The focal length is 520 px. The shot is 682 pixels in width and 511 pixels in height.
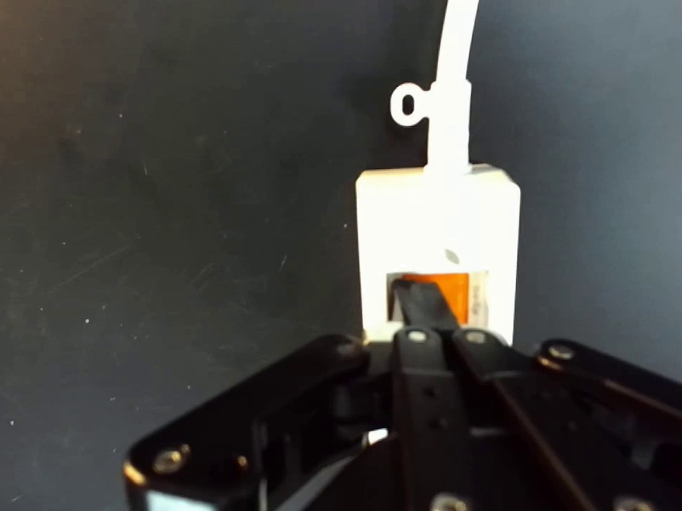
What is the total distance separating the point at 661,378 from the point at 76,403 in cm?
23.4

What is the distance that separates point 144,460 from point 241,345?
143mm

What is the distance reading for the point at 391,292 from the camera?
0.566 ft

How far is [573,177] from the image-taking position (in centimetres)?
19.5

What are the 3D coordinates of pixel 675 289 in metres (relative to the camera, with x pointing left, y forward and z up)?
(-0.130, 0.207, -0.013)

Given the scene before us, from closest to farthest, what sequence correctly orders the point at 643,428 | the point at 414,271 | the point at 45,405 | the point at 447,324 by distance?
the point at 643,428, the point at 447,324, the point at 414,271, the point at 45,405

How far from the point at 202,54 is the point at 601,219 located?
0.524ft

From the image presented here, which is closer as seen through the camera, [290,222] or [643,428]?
[643,428]

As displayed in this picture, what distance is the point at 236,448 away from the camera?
3.49 inches

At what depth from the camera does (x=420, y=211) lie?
0.169 metres

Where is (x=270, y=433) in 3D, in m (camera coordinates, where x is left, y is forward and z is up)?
(0.013, 0.096, -0.033)

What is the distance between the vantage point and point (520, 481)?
0.085 meters

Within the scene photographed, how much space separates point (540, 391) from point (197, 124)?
153 millimetres

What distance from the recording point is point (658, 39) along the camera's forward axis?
178 mm

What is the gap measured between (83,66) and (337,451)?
16.5 centimetres

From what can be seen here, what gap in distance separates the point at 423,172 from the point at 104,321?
0.493 feet

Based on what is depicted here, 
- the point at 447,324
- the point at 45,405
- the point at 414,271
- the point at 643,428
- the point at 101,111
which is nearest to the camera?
the point at 643,428

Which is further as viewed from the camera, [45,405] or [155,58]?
[45,405]

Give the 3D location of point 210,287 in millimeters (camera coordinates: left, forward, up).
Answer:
(55, 217, -13)

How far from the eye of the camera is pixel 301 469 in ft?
0.366

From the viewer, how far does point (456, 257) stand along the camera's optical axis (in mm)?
170

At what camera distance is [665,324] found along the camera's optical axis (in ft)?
0.696

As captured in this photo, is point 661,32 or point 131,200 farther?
point 131,200
